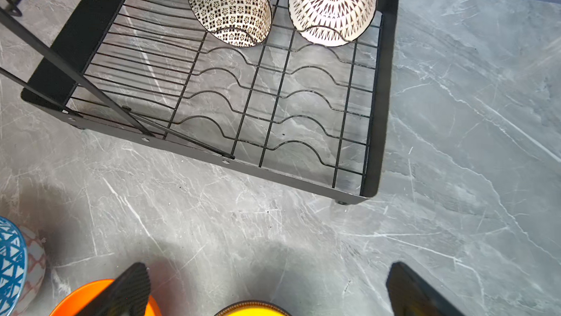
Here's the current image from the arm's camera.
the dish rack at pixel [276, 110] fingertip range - 9.9 in
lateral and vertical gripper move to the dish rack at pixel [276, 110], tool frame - right 0.1 in; down 0.9 in
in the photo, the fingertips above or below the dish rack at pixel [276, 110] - below
